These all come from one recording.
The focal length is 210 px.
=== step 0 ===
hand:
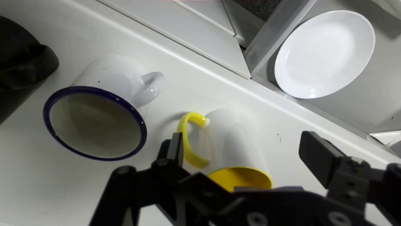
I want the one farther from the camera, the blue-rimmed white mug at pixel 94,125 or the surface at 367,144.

surface at 367,144

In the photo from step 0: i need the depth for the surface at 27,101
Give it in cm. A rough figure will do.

28

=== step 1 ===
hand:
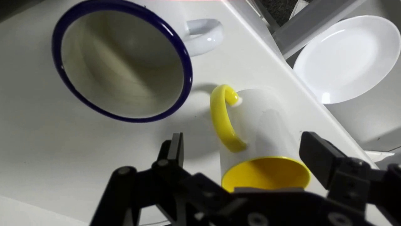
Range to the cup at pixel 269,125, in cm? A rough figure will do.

21

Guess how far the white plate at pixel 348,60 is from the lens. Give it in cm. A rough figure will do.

43

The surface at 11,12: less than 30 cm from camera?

Yes.

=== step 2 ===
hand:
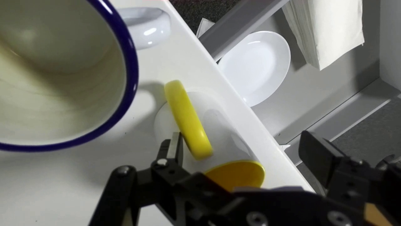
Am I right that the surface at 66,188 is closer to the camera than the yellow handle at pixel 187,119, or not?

No.

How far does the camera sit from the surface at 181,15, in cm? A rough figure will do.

104

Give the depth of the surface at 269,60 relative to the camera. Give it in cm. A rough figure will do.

48

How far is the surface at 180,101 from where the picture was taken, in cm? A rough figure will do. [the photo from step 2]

17

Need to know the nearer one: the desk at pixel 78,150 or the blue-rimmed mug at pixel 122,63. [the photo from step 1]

blue-rimmed mug

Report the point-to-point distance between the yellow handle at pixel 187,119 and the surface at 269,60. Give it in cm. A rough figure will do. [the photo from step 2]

39

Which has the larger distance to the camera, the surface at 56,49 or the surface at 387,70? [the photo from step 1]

surface at 387,70

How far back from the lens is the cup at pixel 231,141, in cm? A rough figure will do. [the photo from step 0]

24

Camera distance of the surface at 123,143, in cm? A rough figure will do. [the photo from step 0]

24

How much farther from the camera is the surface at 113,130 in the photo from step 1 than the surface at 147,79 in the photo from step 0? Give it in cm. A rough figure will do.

8

